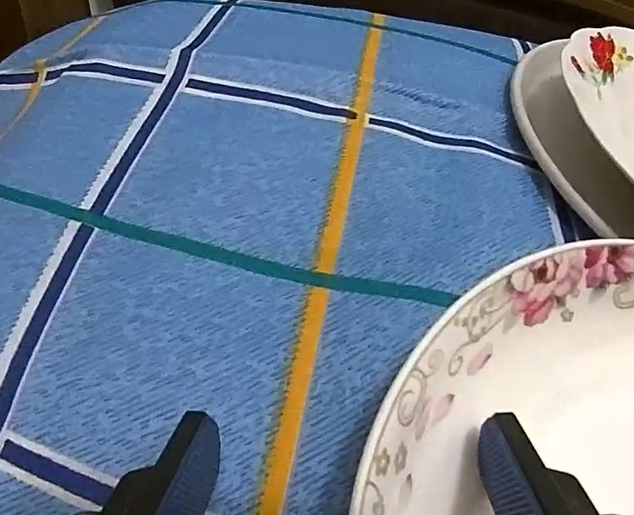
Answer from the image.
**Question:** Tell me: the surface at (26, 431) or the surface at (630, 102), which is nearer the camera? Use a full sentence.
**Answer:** Comparing how far the surface at (26, 431) and the surface at (630, 102) are from the camera, the nearer is the surface at (26, 431).

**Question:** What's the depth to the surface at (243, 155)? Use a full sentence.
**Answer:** The surface at (243, 155) lies at roughly 18.4 centimetres from the camera.

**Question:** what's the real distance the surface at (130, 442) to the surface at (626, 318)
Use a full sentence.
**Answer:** The distance separating the surface at (130, 442) and the surface at (626, 318) is roughly 14.3 centimetres.

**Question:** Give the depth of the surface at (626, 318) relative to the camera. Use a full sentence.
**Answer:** The surface at (626, 318) has a depth from the camera of 13.7 centimetres.

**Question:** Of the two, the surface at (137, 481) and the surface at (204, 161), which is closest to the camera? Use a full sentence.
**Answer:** In this photo, of the surface at (137, 481) and the surface at (204, 161), the one closer to the camera is the surface at (137, 481).

